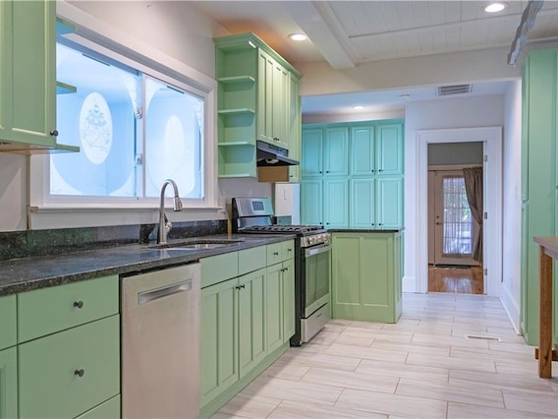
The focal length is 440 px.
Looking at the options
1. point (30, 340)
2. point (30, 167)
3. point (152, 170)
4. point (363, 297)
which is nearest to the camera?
point (30, 340)

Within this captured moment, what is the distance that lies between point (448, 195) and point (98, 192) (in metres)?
8.04

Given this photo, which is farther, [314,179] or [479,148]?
[479,148]

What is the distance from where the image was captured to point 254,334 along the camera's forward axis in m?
2.82

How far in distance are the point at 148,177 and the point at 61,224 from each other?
0.88m

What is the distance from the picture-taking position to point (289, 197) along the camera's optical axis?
5.31 m

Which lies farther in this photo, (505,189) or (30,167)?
(505,189)

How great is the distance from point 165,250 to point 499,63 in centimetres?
345

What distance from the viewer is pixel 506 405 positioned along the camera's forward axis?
8.34 ft

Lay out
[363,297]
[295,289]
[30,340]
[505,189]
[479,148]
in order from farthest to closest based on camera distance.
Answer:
[479,148]
[505,189]
[363,297]
[295,289]
[30,340]

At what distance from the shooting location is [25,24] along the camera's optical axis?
1.63 m

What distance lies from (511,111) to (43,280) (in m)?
4.93

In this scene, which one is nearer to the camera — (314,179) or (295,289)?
(295,289)

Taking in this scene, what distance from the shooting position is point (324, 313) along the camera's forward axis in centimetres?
414

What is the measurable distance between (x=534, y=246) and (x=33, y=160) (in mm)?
3654

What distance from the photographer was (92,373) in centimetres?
151

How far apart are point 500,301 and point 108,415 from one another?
515 cm

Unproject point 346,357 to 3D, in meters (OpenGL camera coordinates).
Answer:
(0.51, -1.13, -3.37)

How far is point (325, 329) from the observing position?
4160 mm

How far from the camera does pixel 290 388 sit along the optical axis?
2.78 metres

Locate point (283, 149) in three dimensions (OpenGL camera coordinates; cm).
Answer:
(4, 58, -430)

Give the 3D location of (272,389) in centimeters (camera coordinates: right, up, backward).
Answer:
(-4, -113, -275)

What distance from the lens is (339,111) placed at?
6704mm
